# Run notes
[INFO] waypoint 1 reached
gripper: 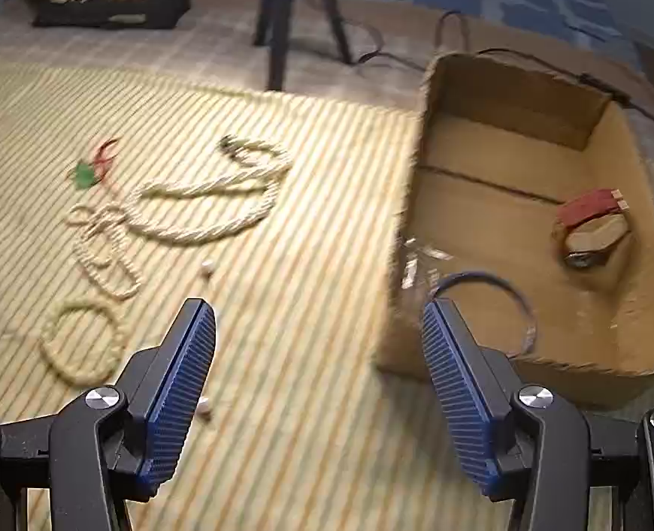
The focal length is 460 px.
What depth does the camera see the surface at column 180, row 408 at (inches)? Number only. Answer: 3.4
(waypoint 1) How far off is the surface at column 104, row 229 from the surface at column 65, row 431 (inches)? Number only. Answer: 10.3
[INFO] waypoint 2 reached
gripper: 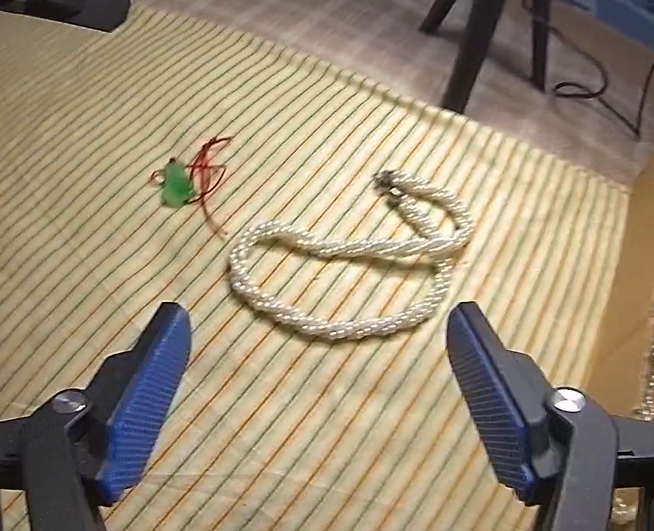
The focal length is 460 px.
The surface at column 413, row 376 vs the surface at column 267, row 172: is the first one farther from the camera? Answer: No.
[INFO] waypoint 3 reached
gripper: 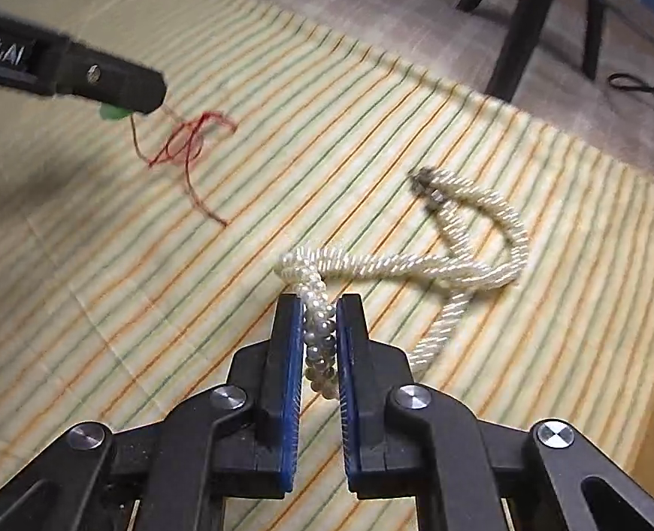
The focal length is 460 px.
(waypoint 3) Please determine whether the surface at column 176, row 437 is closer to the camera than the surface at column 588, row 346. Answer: Yes.
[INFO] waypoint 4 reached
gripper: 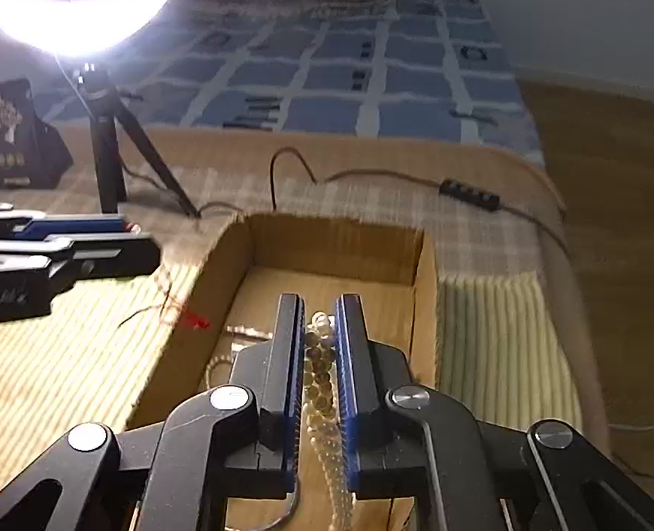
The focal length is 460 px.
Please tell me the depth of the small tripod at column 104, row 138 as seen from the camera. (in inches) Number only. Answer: 15.2
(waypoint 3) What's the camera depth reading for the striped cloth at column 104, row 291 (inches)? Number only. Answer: 7.1
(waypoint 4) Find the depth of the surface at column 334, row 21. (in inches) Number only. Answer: 40.5
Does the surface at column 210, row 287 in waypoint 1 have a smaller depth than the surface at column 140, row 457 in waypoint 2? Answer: No.
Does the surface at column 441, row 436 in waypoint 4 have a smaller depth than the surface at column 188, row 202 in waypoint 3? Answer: Yes.
